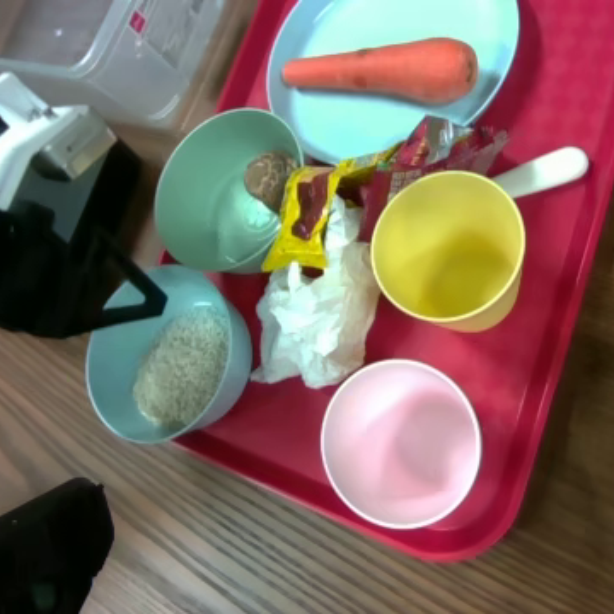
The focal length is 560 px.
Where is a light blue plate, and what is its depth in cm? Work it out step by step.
Location: (345, 125)
Opposite edges: (266, 81), (500, 81)
Span in pixels = 500 − 266 = 234 px
Real span ≈ 17.5 cm
Depth = focal length × real span / span in pixels = 560 × 17.5 / 234 = 41.9 cm
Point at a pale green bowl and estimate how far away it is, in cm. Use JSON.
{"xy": [217, 224], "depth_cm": 42.7}
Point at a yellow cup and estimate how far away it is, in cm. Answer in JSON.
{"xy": [447, 241], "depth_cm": 32.3}
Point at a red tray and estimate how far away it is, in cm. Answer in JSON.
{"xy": [565, 101], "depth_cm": 35.3}
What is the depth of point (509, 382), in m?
0.325
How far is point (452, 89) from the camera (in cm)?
35.2
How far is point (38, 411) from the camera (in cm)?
45.3
